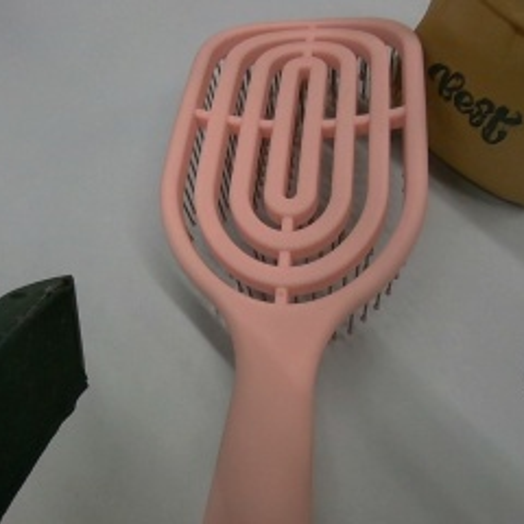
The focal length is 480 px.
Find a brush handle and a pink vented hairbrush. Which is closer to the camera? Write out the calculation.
Brush handle: pixel (263, 474), depth ≈ 10.3 cm
Pink vented hairbrush: pixel (291, 204), depth ≈ 12.8 cm
Compare the depths: 10.3 < 12.8
Closer: brush handle
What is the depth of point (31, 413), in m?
0.075
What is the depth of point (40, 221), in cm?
16.5
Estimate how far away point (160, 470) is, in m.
0.128
